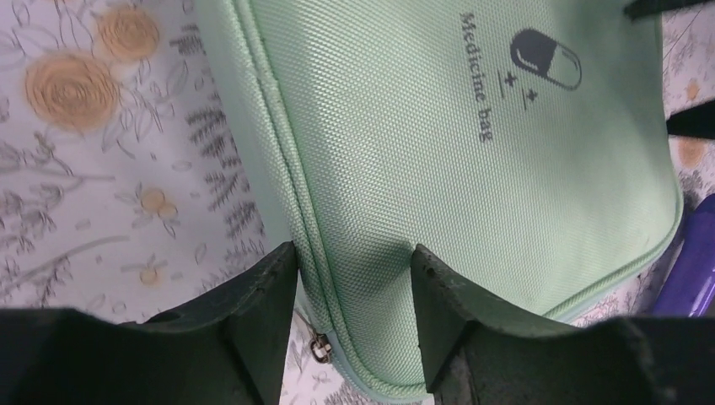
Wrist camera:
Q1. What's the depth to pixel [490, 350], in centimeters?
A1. 5.7 cm

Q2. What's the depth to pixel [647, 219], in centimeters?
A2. 19.8 cm

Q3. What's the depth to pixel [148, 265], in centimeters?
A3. 20.1 cm

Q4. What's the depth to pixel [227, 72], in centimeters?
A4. 13.0 cm

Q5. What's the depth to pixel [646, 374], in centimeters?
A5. 3.1 cm

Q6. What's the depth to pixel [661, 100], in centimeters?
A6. 19.3 cm

